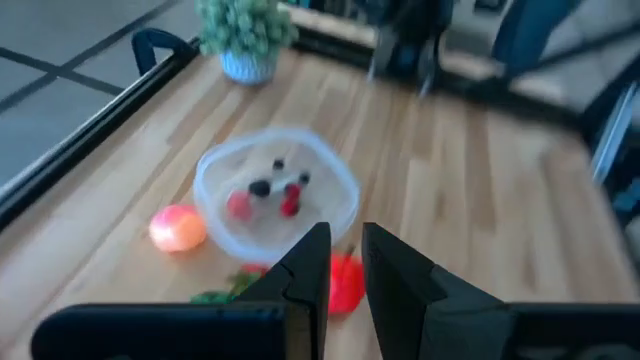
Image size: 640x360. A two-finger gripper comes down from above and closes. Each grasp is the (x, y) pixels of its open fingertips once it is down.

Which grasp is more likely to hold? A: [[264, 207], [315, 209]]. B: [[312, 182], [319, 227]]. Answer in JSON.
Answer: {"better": "A", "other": "misses"}

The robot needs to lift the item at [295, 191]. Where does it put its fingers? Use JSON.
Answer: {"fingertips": [[285, 229], [295, 178]]}

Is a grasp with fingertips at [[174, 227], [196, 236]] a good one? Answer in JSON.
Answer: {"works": false, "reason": "too_narrow"}

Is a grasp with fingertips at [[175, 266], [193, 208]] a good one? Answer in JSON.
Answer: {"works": true}

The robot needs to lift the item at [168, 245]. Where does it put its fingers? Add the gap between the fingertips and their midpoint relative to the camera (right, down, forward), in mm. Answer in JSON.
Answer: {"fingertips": [[135, 243], [224, 227]], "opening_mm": 89, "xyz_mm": [-151, 56, 347]}

